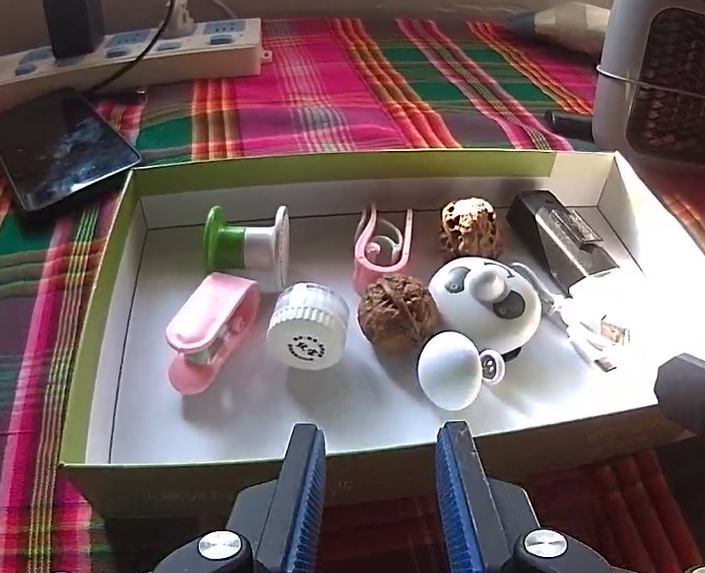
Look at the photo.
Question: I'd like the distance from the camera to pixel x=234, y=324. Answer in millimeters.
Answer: 200 millimeters

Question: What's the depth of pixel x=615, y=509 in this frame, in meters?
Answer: 0.160 meters

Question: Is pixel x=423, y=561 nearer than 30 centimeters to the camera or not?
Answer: yes

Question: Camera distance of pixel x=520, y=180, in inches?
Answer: 10.3 inches

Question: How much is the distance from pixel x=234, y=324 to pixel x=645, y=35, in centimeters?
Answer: 26.9 centimeters

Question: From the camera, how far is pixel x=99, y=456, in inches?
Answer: 6.1 inches

